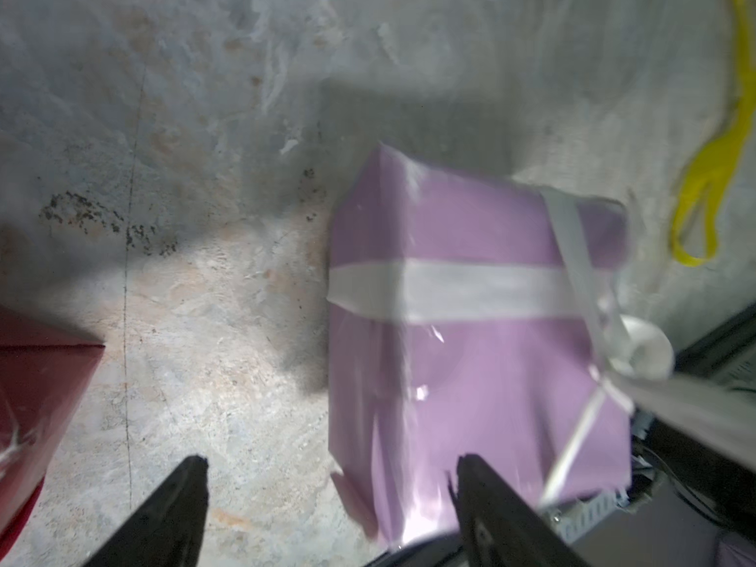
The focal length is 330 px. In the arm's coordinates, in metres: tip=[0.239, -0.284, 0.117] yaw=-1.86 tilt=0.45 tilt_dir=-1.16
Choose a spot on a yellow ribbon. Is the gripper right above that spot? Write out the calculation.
Yellow ribbon: pixel (709, 173)
Where the gripper would land: (266, 335)
Gap right in the image ≈ 0.411 m
Gap up in the image ≈ 0.098 m
Image right, in the arm's axes = (cos(yaw), sin(yaw)) = (cos(-1.86), sin(-1.86)) = (-0.285, -0.958)
Image up, in the arm's axes = (-sin(yaw), cos(yaw)) = (0.958, -0.285)
Move = gap right · image right + gap up · image up = 0.411 · (-0.285, -0.958) + 0.098 · (0.958, -0.285) = (-0.023, -0.422) m
Target = tip + move = (0.239, -0.284) + (-0.023, -0.422) = (0.216, -0.706) m
Length of the move = √((-0.023)² + (-0.422)²) = 0.423 m
Lined up (within 0.02 m)? 0.423 ≥ 0.02, so no
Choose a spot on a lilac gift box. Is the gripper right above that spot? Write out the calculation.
Lilac gift box: pixel (460, 339)
Where the gripper would land: (266, 335)
Gap right in the image ≈ 0.064 m
Gap up in the image ≈ 0.020 m
Image right, in the arm's axes = (cos(yaw), sin(yaw)) = (cos(-1.86), sin(-1.86)) = (-0.285, -0.958)
Image up, in the arm's axes = (-sin(yaw), cos(yaw)) = (0.958, -0.285)
Move = gap right · image right + gap up · image up = 0.064 · (-0.285, -0.958) + 0.020 · (0.958, -0.285) = (0.001, -0.067) m
Target = tip + move = (0.239, -0.284) + (0.001, -0.067) = (0.240, -0.351) m
Length of the move = √(0.001² + (-0.067)²) = 0.067 m
Lined up (within 0.02 m)? 0.067 ≥ 0.02, so no
